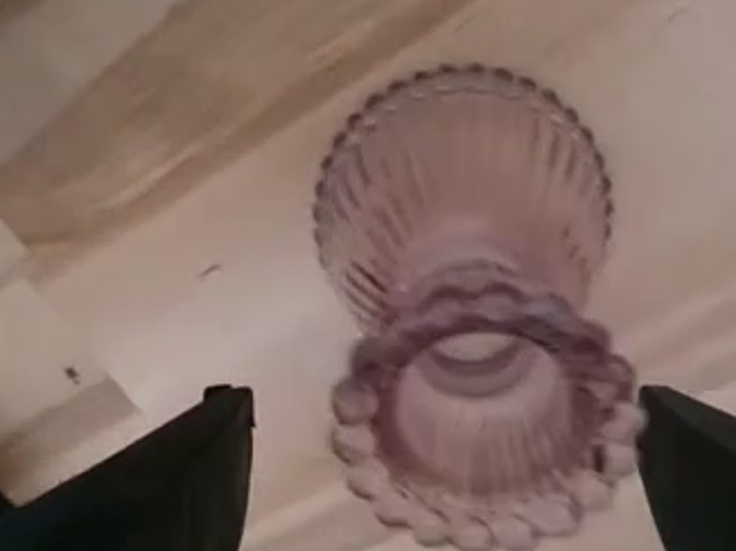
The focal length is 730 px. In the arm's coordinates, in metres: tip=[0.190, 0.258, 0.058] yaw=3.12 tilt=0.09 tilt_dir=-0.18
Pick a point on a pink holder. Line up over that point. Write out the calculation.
Pink holder: at (486, 414)
Going straight down, the gripper lands at: (453, 387)
Gap right in the picture ≈ 0.006 m
Gap up in the picture ≈ -0.005 m
Picture right, in the arm's axes = (cos(yaw), sin(yaw)) = (cos(3.12), sin(3.12)) = (-1.000, 0.022)
Picture up, in the arm's axes = (-sin(yaw), cos(yaw)) = (-0.022, -1.000)
Move = gap right × picture right + gap up × picture up = 0.006 × (-1.000, 0.022) + (-0.005) × (-0.022, -1.000) = (-0.006, 0.005) m
New position = tip + move = (0.190, 0.258) + (-0.006, 0.005) = (0.184, 0.263) m
Distance to move = √((-0.006)² + 0.005²) = 0.008 m
Already lined up (within 0.02 m)? 0.008 < 0.02, so yes
